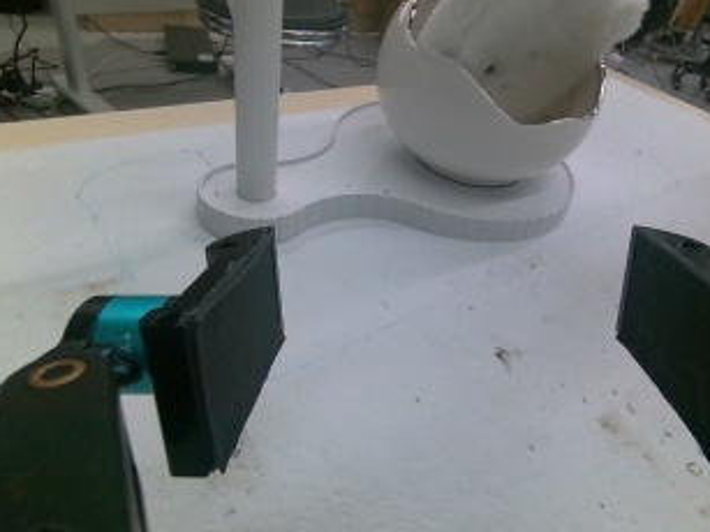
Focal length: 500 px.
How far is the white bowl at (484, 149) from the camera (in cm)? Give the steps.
Real span ≈ 12.5 cm
Edges: (382, 42), (574, 148)
Span in pixels = √((574 − 382)² + (148 − 42)²) = 219 px
Distance from the camera = focal length × real span / span in pixels = 500 × 12.5 / 219 = 28.5 cm
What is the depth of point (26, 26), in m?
1.869
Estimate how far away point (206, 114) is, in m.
0.356
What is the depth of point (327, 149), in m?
0.315
